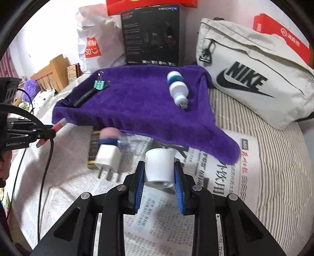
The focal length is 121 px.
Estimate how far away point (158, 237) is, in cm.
9.3
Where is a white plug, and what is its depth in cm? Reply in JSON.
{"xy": [108, 157], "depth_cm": 13.6}
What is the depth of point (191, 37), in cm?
31.8
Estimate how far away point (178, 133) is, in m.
0.155
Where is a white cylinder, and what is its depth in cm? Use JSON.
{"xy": [159, 167], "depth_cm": 10.2}
